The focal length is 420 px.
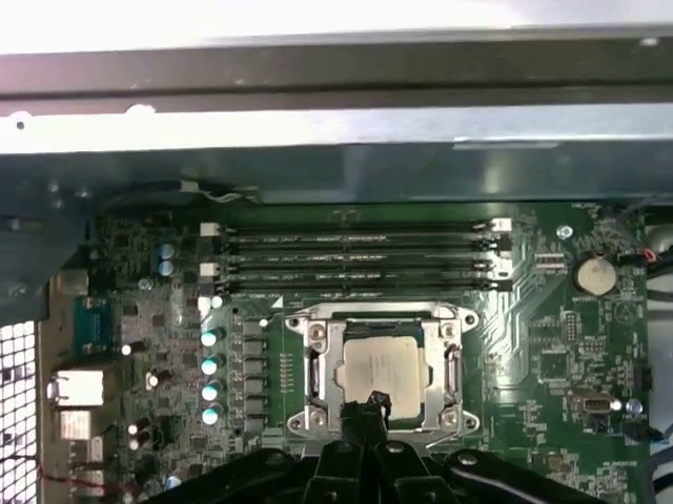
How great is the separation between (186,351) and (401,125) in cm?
19.5

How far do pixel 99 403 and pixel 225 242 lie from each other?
0.10 metres

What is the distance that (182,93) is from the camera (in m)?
0.08

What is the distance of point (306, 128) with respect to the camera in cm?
7.7

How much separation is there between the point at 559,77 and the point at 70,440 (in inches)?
10.15

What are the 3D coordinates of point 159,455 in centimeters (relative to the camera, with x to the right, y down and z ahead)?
(-9.7, 11.0, 22.9)

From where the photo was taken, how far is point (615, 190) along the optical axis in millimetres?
196

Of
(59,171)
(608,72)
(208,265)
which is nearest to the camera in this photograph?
(608,72)

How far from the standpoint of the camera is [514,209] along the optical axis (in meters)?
0.23

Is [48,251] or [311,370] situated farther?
[311,370]

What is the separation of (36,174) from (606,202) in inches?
10.41

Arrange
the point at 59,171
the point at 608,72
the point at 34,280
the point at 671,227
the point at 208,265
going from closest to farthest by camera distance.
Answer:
the point at 608,72
the point at 59,171
the point at 34,280
the point at 208,265
the point at 671,227

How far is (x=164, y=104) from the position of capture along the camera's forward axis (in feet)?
0.25

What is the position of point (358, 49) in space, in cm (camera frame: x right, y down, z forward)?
(0.4, -3.8, 7.5)

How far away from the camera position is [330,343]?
0.718 feet

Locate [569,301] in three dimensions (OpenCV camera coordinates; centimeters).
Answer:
(12.7, 2.4, 22.5)

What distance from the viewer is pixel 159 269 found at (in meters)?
0.22

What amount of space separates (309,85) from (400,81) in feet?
0.05

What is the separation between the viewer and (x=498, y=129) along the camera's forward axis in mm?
76

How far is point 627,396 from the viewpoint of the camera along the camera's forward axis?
223mm

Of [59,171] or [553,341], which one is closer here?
[59,171]

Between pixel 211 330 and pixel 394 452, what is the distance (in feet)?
0.46

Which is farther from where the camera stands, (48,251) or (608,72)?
(48,251)
